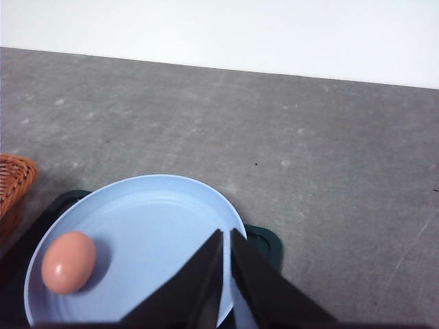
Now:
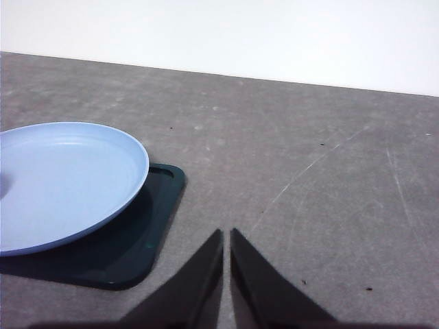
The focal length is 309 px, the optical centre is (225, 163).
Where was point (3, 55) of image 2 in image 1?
[78, 59]
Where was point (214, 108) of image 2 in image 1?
[299, 131]
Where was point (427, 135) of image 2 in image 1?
out of view
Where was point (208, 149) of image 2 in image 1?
[300, 197]
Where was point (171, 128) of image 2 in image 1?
[256, 164]
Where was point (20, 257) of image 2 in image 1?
out of view
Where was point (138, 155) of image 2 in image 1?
[231, 221]
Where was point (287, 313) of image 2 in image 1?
on the gripper
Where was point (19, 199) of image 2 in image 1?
[120, 276]
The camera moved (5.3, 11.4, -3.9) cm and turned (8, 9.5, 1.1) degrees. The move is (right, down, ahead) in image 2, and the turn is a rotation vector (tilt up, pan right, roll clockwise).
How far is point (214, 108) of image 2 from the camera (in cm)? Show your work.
In image 1: (299, 131)
Lens distortion: small
Without the rotation = (299, 131) rotated by (-8, -9.5, -1.1) degrees = (246, 174)
Disparity in y = 174 − 108 = 66 px
Pixels from centre = 174 − 163 = 11 px
Depth = (focal length × move down − pixels from centre × move ahead) ÷ disparity = (309 × 11.4 − 11 × (-3.9)) ÷ 66 = (3522.6 − (-42.9)) ÷ 66 = 3565.5 ÷ 66 = 54.0 cm
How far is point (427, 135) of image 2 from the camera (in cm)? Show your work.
In image 1: out of view, so can't triangulate
Depth by eye ≈ 51.2 cm
